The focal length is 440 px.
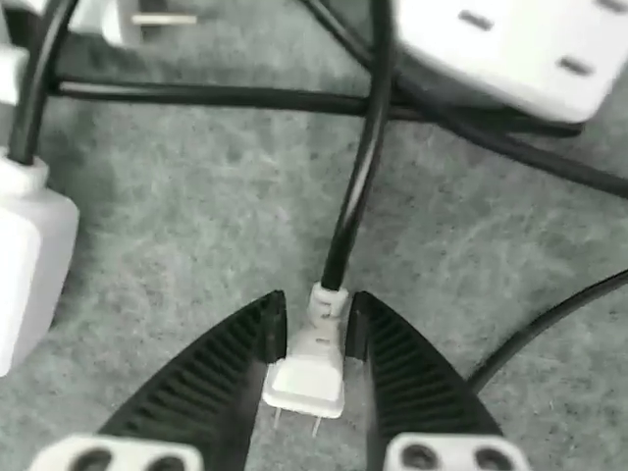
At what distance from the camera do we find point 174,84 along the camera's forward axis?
0.107 meters

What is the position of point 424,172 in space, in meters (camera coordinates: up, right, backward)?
(0.016, 0.031, -0.121)

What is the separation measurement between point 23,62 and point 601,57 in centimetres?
12.4

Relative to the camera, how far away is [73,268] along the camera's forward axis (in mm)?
131

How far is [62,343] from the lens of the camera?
141 mm

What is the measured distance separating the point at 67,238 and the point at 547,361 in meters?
0.147

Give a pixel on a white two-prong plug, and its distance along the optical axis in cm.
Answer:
(305, 378), 12.7 cm

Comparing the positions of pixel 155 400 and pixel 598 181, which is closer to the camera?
pixel 155 400

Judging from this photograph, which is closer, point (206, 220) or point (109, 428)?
point (109, 428)

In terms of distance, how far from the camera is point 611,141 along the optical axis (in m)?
0.118

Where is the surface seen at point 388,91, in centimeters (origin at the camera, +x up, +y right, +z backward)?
(3.2, 1.8, -10.3)

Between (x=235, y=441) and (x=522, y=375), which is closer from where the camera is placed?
(x=235, y=441)

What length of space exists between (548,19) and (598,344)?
10.3 cm

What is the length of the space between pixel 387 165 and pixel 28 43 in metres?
0.093

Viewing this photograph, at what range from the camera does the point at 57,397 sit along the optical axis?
0.148m

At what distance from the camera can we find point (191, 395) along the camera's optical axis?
89 mm

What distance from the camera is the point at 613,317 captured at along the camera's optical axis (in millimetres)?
137

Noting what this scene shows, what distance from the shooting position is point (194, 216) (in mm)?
125
